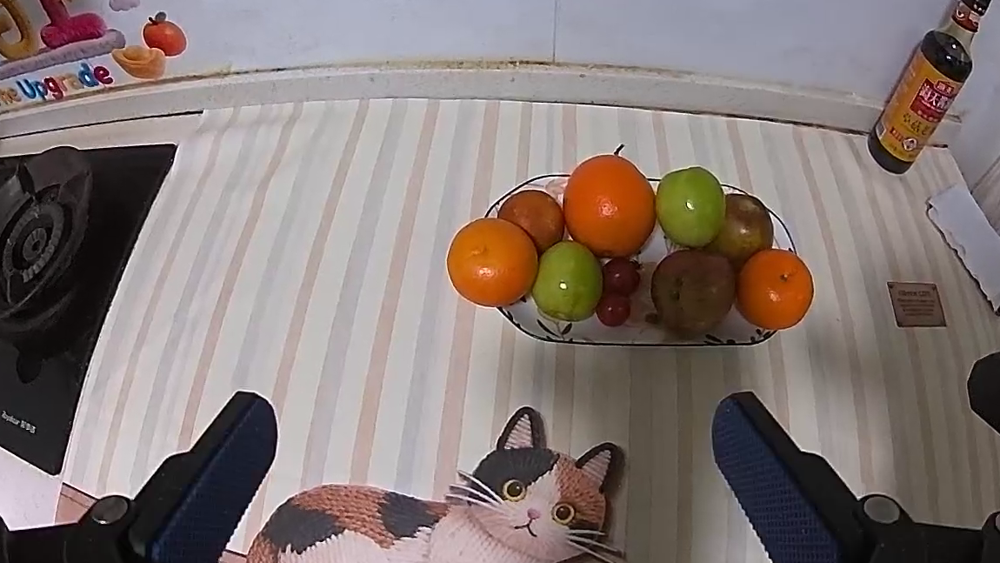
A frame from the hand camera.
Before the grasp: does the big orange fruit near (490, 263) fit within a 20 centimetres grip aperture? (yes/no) Yes
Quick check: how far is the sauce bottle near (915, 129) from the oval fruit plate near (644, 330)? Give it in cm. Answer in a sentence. The estimated distance from the oval fruit plate near (644, 330) to the sauce bottle near (915, 129) is 39.0 centimetres.
